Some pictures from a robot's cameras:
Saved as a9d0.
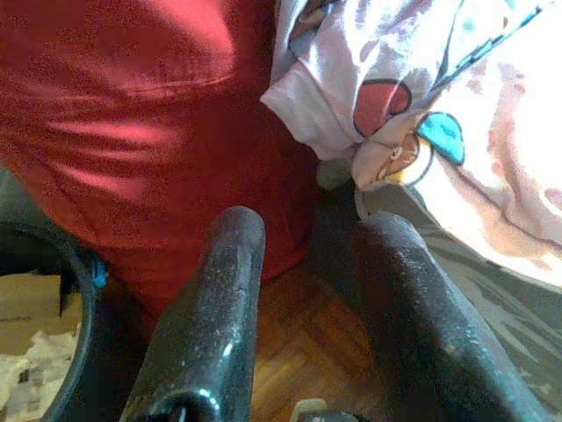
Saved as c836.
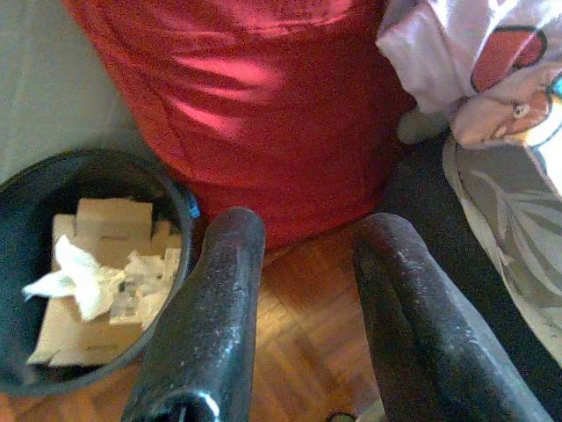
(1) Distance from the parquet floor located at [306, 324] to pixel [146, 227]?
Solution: approximately 32.3 cm
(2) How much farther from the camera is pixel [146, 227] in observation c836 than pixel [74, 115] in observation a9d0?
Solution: 25.7 cm
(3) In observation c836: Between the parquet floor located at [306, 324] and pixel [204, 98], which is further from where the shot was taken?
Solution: the parquet floor located at [306, 324]
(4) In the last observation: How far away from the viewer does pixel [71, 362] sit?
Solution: approximately 47.8 cm
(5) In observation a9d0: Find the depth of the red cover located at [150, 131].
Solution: approximately 34.0 cm
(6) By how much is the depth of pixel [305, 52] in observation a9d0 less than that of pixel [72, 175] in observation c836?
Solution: 17.0 cm
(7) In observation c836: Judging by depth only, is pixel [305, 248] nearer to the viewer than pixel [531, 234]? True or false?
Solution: false
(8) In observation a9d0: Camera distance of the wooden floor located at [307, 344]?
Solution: approximately 63.5 cm
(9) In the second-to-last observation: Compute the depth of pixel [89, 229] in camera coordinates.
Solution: approximately 40.9 cm
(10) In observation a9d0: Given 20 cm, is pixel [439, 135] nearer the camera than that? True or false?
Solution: false
